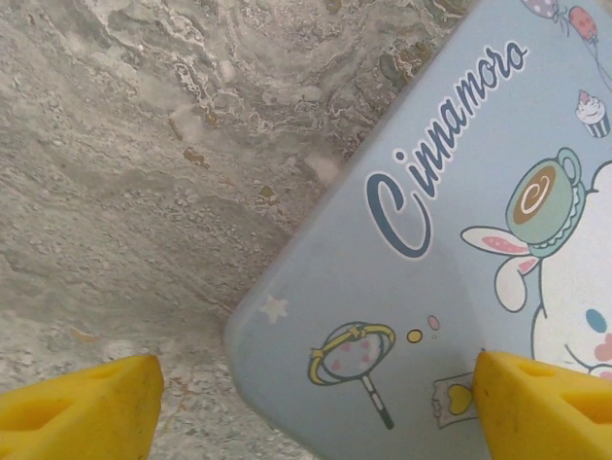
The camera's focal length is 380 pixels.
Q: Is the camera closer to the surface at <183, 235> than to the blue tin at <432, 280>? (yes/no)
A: No.
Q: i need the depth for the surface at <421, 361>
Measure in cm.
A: 9.2 cm.
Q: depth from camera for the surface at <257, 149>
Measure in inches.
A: 6.7 in.
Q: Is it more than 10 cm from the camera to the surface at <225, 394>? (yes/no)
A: Yes.
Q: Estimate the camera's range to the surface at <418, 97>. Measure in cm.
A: 10.5 cm.
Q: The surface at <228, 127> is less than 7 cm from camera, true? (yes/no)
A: No.
